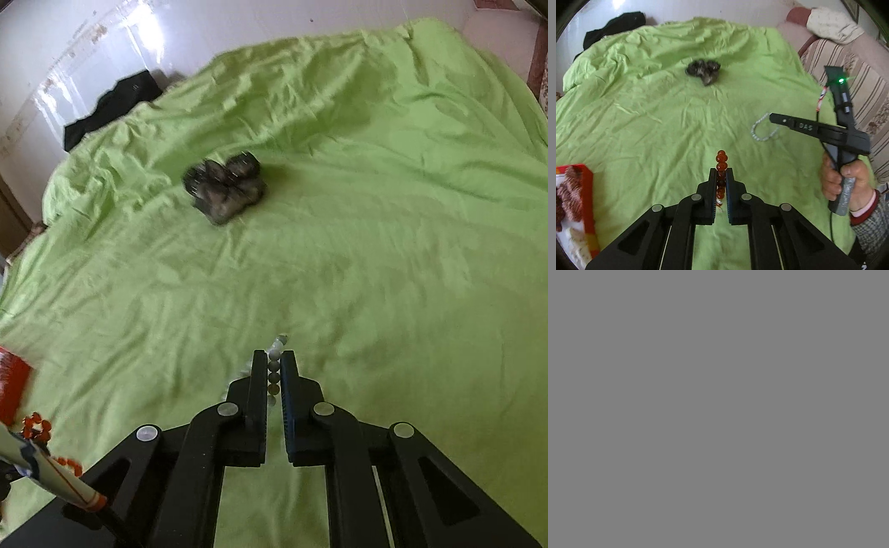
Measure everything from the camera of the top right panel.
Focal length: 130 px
The scene depth at the green sheet at (660, 129) is 8.4 in.
From the viewpoint of this photo, the point at (730, 121) is 9.9 in away.
From the look of it, the point at (776, 92) is 14.3 in from the camera.
Of the point at (803, 148) and the point at (692, 43), the one sitting further away is the point at (692, 43).
The segment joining the green sheet at (660, 129) and the point at (811, 138) has a length of 13.1 in.
The depth of the point at (682, 201) is 2.9 in.
The distance from the camera to the point at (689, 62) is 13.7 in.
In this image, the depth of the point at (811, 138) is roughly 10.1 in.
